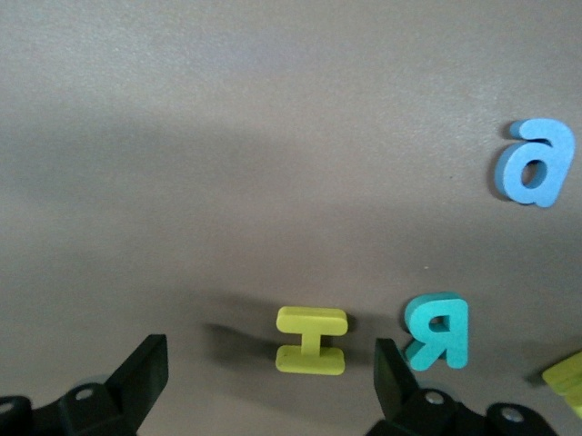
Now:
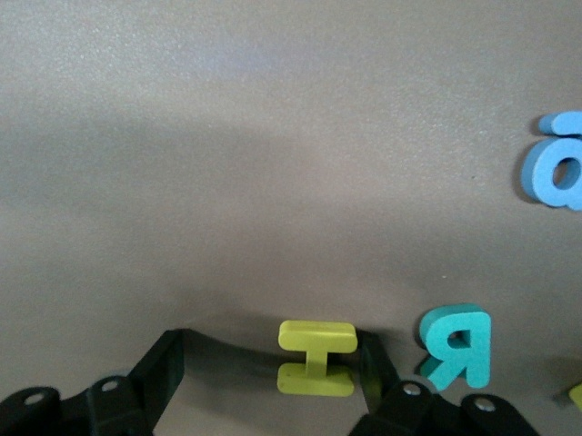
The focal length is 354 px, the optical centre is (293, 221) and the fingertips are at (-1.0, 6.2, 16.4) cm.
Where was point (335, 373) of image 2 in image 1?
[327, 353]
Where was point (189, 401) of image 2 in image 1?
[195, 380]
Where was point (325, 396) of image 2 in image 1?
[319, 374]
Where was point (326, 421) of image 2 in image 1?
[322, 396]
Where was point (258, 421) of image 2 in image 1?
[260, 398]
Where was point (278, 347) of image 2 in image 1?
[276, 330]
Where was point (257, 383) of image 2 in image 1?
[257, 362]
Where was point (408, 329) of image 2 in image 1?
[394, 314]
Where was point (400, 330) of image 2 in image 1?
[387, 315]
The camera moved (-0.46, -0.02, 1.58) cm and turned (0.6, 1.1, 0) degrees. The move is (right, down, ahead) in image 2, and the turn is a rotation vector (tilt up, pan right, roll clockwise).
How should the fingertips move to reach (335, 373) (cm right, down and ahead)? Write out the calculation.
Match in image 1: (327, 353)
Lens distortion: small
Without the rotation = (327, 353) rotated by (-0.6, -1.1, 0) degrees = (320, 357)
Disparity in y = 357 - 373 = -16 px
Pixels from centre = 357 - 221 = 136 px
Depth = (focal length * move down - pixels from centre * move ahead) / disparity = (354 * (-0.02) - 136 * 1.58) / (-16) = (-7.08 - 214.88) / (-16) = -221.96 / (-16) = 13.9 cm
Right of the camera = (x - centre x) * depth / focal length = (335 - 293) * 13.9 / 354 = 1.6 cm
Down from the camera = (y - centre y) * depth / focal length = (373 - 221) * 13.9 / 354 = 6.0 cm
From the fingertips = (right, down, depth) - fingertips = (1.6, 6.0, 13.9) - (-1.0, 6.2, 16.4) = (2.6, -0.2, -2.5) cm
Would closing now pinch that exact spot? maybe
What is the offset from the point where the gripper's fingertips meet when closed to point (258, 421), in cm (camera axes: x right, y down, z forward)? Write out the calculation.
Match in image 1: (260, 398)
Lens distortion: small
Without the rotation = (260, 398) rotated by (-0.6, -1.1, 0) degrees = (253, 403)
Disparity in y = 403 - 421 = -18 px
Pixels from centre = 403 - 221 = 182 px
Depth = (focal length * move down - pixels from centre * move ahead) / disparity = (354 * (-0.02) - 182 * 1.58) / (-18) = (-7.08 - 287.56) / (-18) = -294.64 / (-18) = 16.4 cm
Right of the camera = (x - centre x) * depth / focal length = (258 - 293) * 16.4 / 354 = -1.6 cm
Down from the camera = (y - centre y) * depth / focal length = (421 - 221) * 16.4 / 354 = 9.3 cm
From the fingertips = (right, down, depth) - fingertips = (-1.6, 9.3, 16.4) - (-1.0, 6.2, 16.4) = (-0.6, 3.1, 0.0) cm
Would closing now pinch that exact spot? no
